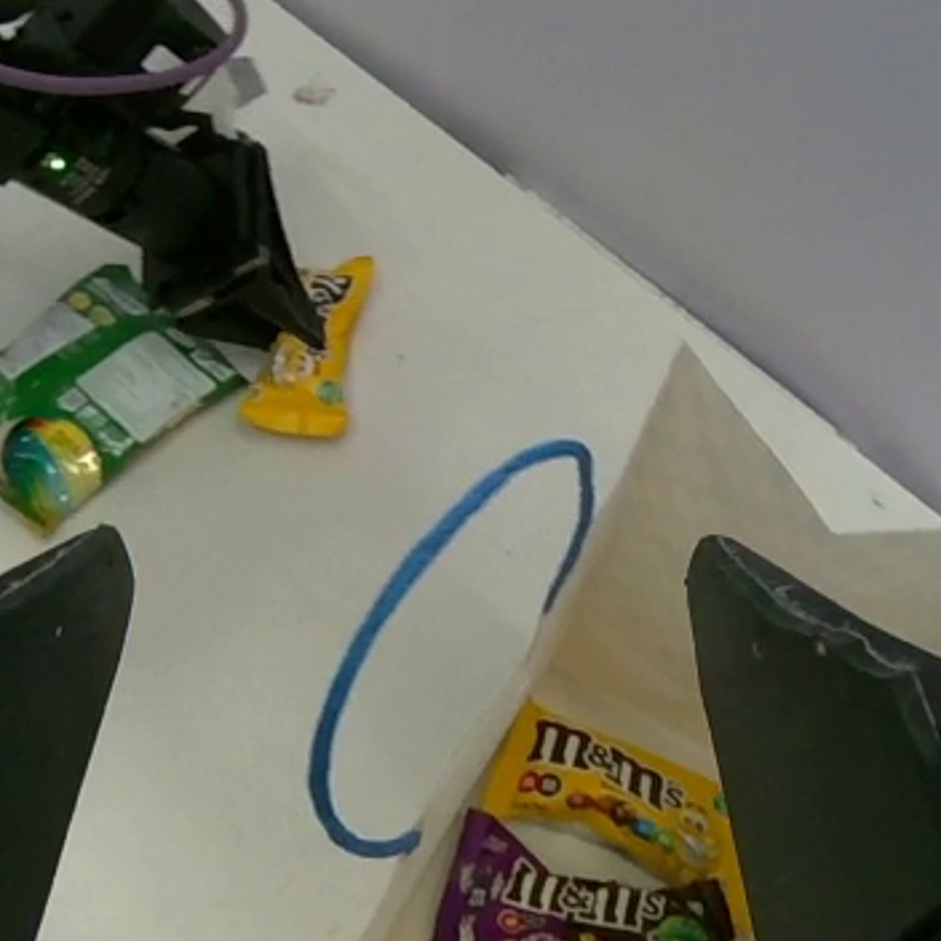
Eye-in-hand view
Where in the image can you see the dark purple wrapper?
x=570, y=910
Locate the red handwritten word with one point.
No red handwritten word in this image.
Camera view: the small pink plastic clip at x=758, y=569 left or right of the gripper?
Small pink plastic clip not found.
